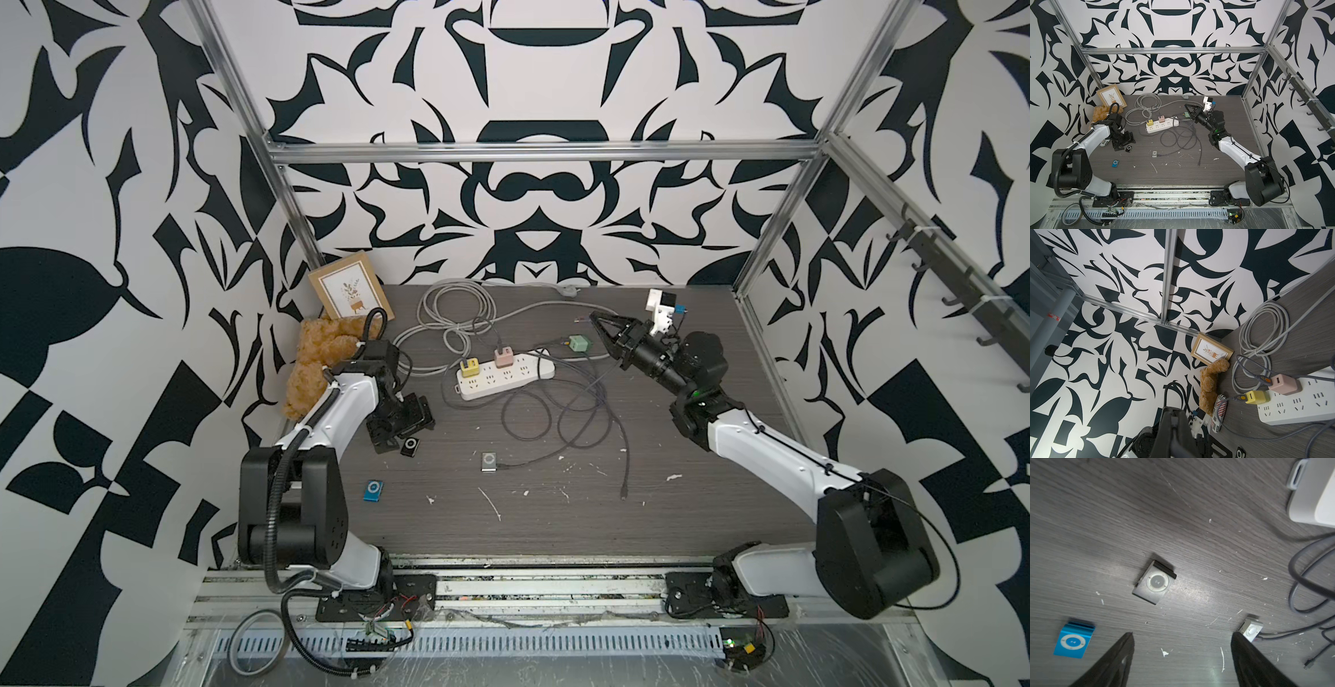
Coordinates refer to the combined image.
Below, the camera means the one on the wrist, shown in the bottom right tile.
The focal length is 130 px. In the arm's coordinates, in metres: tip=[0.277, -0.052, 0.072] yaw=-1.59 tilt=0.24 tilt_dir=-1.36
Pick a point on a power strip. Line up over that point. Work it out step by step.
Power strip: at (1330, 493)
Going straight down, the gripper lands at: (1168, 593)
Gap right in the picture ≈ 0.134 m
Gap up in the picture ≈ 0.095 m
Picture right, in the arm's axes = (cos(yaw), sin(yaw)) = (cos(-1.59), sin(-1.59)) = (-0.019, -1.000)
Picture up, in the arm's axes = (-sin(yaw), cos(yaw)) = (1.000, -0.019)
Move = gap right × picture right + gap up × picture up = 0.134 × (-0.019, -1.000) + 0.095 × (1.000, -0.019) = (0.092, -0.136) m
Goal = tip + move = (0.277, -0.052) + (0.092, -0.136) = (0.369, -0.188) m
Distance to move = √(0.092² + (-0.136)²) = 0.164 m
Lined up to begin with (within 0.02 m)? 0.164 ≥ 0.02, so no
